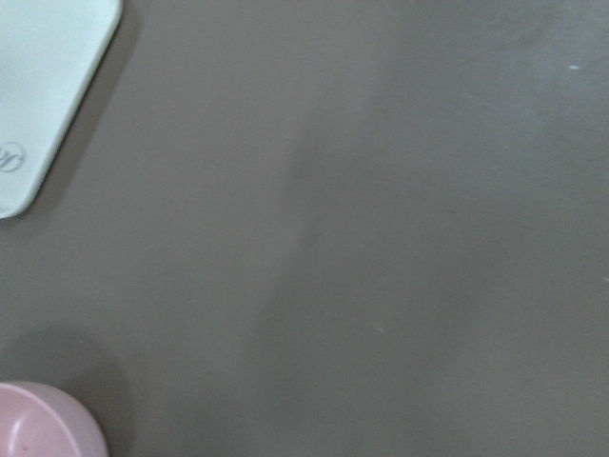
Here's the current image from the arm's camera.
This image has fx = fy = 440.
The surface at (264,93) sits 32.5 centimeters from the camera.
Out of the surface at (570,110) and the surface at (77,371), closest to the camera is the surface at (570,110).
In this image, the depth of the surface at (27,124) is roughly 36.2 centimeters.
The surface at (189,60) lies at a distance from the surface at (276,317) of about 20.6 centimeters.
